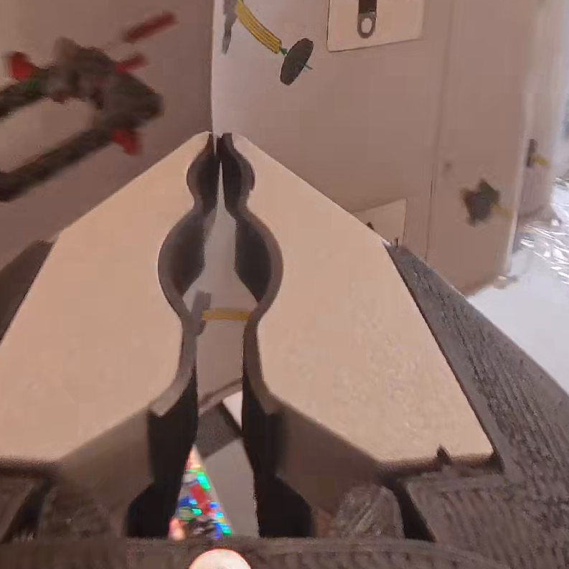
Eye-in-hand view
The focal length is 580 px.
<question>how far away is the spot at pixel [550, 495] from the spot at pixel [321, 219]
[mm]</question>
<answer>53 mm</answer>
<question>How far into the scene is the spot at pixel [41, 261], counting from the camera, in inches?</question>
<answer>3.5 in</answer>
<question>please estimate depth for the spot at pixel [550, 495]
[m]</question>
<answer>0.069 m</answer>
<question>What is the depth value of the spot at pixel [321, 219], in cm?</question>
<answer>10.4 cm</answer>
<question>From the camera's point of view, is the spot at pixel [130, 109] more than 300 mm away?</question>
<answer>no</answer>
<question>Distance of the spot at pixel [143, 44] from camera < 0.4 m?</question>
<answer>yes</answer>
